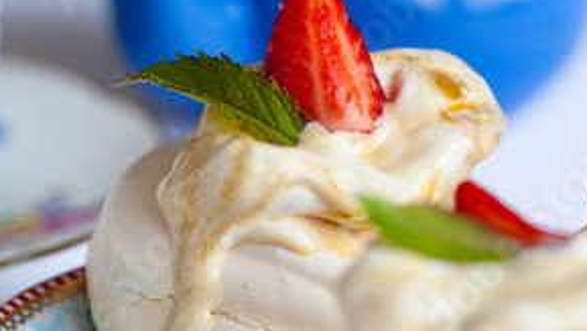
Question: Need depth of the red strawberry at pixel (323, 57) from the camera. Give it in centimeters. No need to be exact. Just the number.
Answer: 45

